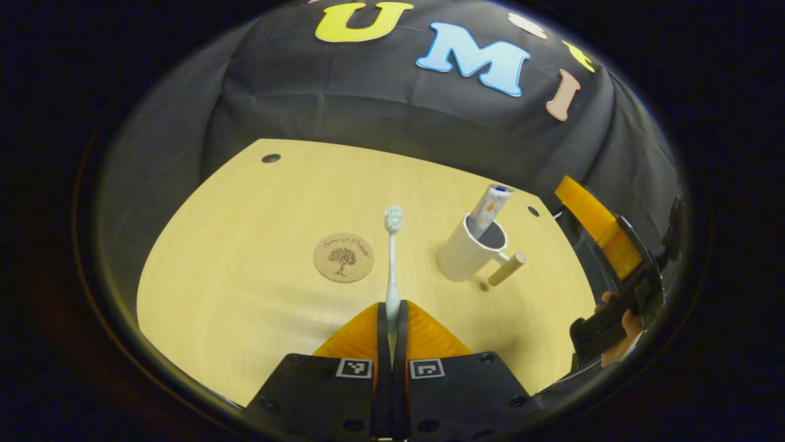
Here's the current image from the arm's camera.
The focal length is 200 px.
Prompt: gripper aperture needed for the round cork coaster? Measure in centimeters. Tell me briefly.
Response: Probably around 10.7 cm.

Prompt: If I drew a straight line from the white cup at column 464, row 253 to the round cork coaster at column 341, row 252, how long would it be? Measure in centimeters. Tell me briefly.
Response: Roughly 21.0 cm.

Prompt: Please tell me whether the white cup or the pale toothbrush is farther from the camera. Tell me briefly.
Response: Probably the white cup.

